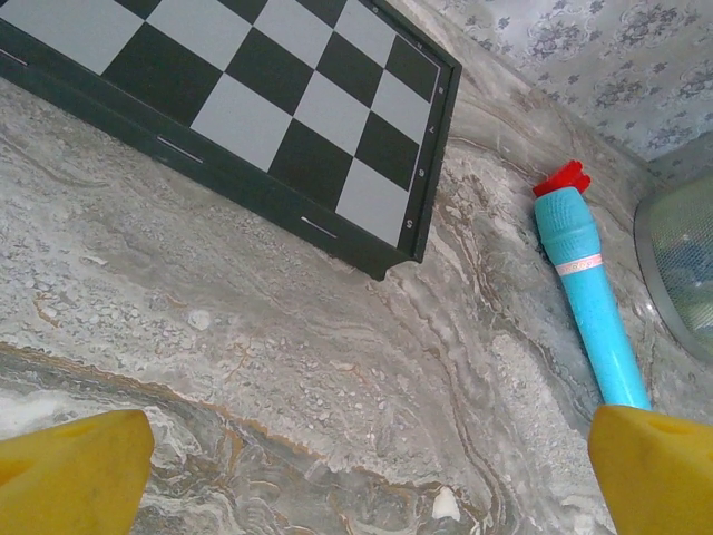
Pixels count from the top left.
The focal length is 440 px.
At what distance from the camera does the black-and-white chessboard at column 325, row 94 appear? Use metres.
approx. 0.249 meters

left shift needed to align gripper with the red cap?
no

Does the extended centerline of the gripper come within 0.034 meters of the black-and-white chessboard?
no

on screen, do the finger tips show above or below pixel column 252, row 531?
above

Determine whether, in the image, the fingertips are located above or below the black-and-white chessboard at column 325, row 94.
below

